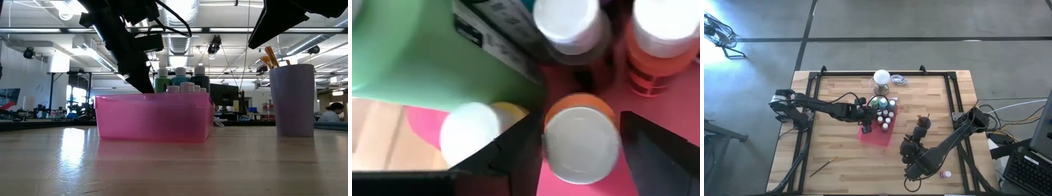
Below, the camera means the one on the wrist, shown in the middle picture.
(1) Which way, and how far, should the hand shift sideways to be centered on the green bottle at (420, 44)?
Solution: 52 millimetres to the left
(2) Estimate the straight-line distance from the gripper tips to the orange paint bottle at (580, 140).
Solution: 18 millimetres
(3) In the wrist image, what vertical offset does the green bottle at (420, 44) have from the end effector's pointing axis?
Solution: 39 millimetres up
